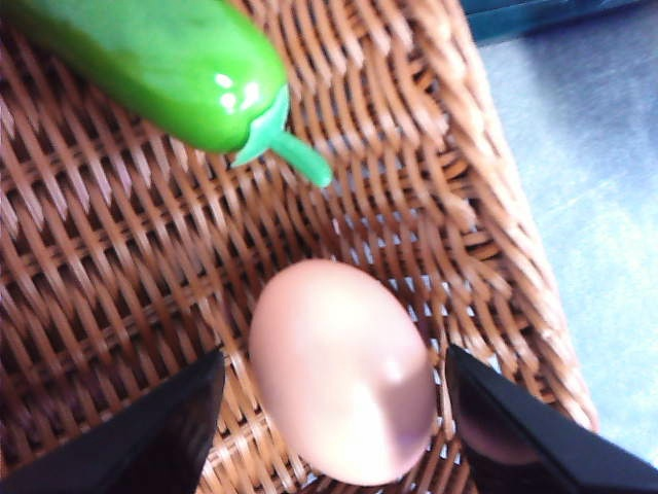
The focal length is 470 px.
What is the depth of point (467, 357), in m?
0.117
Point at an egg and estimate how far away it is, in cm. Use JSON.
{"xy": [339, 354], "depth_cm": 10.8}
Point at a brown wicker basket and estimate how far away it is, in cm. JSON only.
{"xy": [142, 247], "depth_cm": 12.2}
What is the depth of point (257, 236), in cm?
13.5
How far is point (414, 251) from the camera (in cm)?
12.4
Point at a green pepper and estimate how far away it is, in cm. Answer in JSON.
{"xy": [188, 64], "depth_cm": 9.4}
